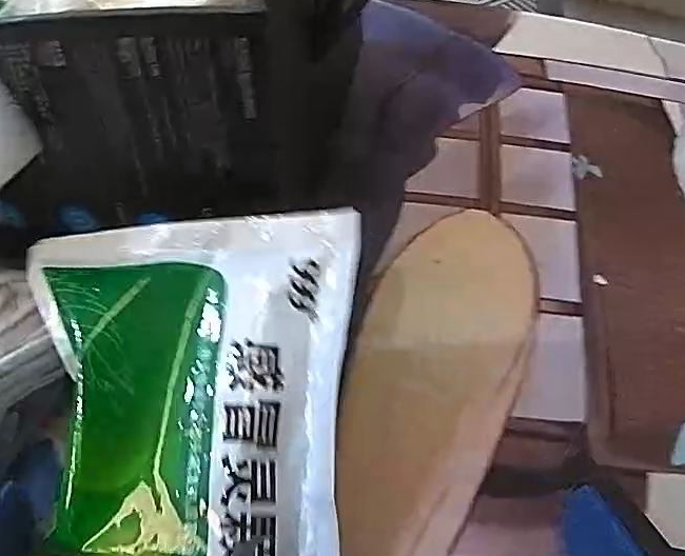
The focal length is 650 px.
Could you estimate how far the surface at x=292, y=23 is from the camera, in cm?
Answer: Approximately 11.5 cm.
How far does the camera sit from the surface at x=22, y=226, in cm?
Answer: About 14.9 cm.
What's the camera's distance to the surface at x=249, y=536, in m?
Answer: Depth: 0.106 m.
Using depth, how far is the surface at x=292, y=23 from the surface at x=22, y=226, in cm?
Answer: Roughly 8.6 cm.
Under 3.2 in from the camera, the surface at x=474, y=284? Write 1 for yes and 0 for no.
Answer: 0
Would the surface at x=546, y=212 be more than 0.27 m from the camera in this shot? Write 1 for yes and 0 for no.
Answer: 0
